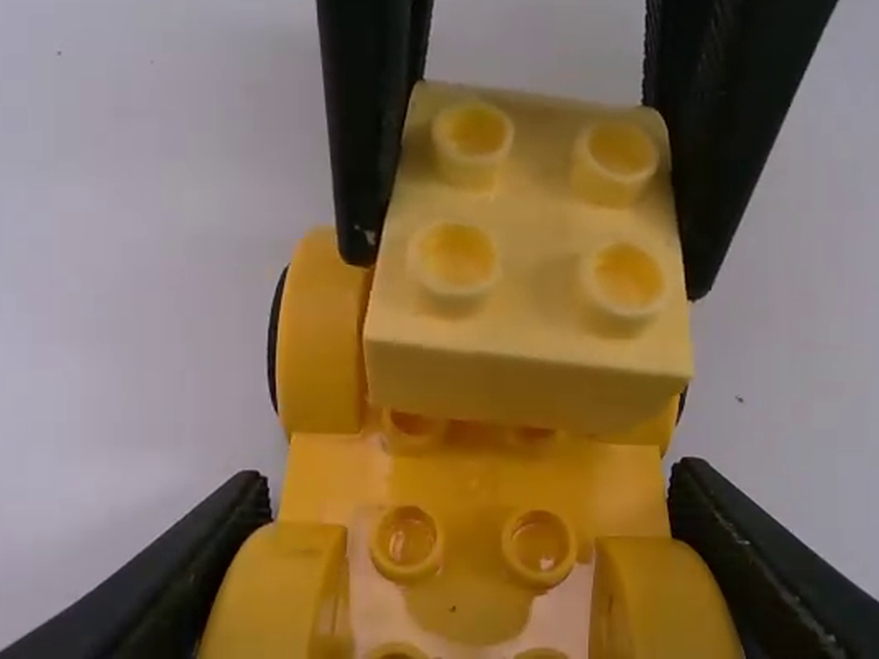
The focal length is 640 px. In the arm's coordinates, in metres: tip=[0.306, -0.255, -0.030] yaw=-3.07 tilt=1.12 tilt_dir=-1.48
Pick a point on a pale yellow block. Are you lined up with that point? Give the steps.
Pale yellow block: at (531, 316)
Spot straight below the gripper: (465, 503)
Gap right in the image ≈ 0.008 m
Gap up in the image ≈ 0.005 m
Image right, in the arm's axes = (cos(yaw), sin(yaw)) = (cos(-3.07), sin(-3.07)) = (-0.997, -0.072)
Image up, in the arm's axes = (-sin(yaw), cos(yaw)) = (0.072, -0.997)
Move = gap right · image right + gap up · image up = 0.008 · (-0.997, -0.072) + 0.005 · (0.072, -0.997) = (-0.008, -0.006) m
Target = tip + move = (0.306, -0.255) + (-0.008, -0.006) = (0.298, -0.261) m
Length of the move = √((-0.008)² + (-0.006)²) = 0.010 m
Lined up (within 0.02 m)? 0.010 < 0.02, so yes
